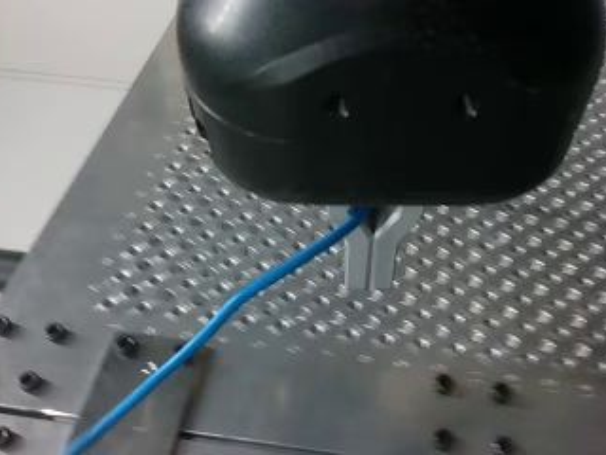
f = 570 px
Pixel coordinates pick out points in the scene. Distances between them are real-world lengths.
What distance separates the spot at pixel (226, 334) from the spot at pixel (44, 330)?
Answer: About 9.7 centimetres
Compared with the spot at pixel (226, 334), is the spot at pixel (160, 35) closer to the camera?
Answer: No
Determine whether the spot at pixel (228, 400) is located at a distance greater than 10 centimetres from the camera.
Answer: Yes
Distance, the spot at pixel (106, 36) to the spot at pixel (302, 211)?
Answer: About 130.2 centimetres
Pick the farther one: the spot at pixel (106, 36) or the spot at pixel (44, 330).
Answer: The spot at pixel (106, 36)
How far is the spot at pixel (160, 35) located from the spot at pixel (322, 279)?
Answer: About 127.9 centimetres
